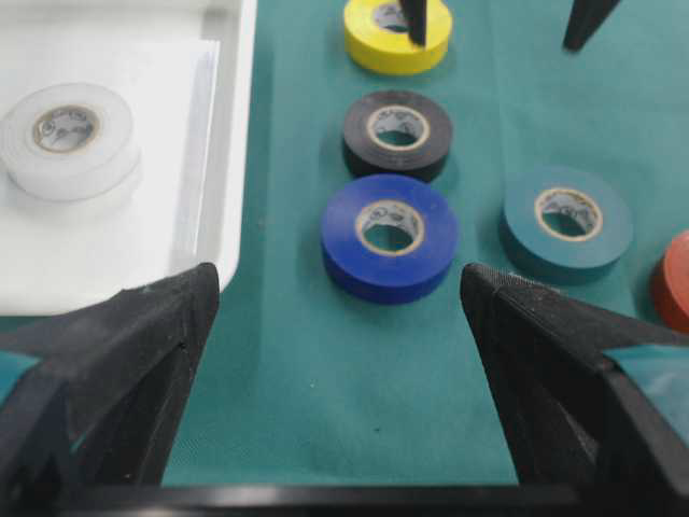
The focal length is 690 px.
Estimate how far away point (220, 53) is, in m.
0.465
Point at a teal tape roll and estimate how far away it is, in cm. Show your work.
Position in the image: (567, 228)
Edge pixels: (503, 217), (632, 234)
Apparent size = √((632 − 503)² + (234 − 217)²) = 130 px
True size ≈ 7.0 cm
Depth = focal length × true size / apparent size = 690 × 7.0 / 130 = 37.2 cm
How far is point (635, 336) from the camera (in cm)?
10.8
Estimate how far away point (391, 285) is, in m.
0.344
